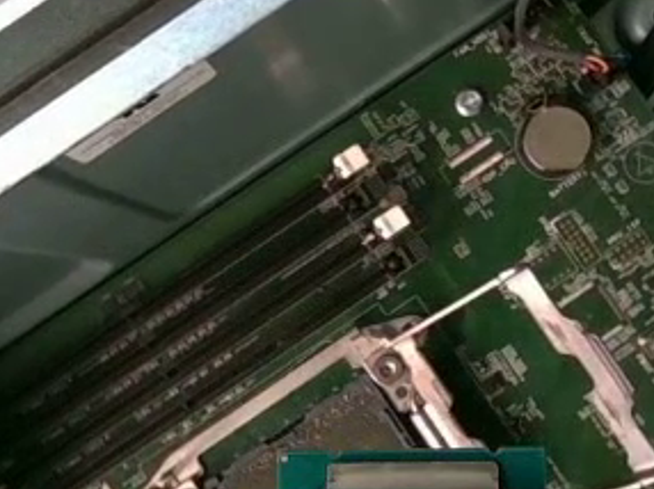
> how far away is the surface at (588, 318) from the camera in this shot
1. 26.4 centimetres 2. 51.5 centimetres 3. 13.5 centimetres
1
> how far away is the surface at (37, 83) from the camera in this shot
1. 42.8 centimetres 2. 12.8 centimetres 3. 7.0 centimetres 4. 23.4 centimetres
2
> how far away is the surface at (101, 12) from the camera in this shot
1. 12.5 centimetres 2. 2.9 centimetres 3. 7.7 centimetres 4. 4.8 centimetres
1
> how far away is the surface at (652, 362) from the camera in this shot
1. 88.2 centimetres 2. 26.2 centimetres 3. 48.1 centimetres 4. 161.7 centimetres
2
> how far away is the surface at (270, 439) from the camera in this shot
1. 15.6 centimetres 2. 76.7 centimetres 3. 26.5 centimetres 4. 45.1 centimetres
3
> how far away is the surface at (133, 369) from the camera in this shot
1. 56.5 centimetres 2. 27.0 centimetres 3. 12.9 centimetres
2
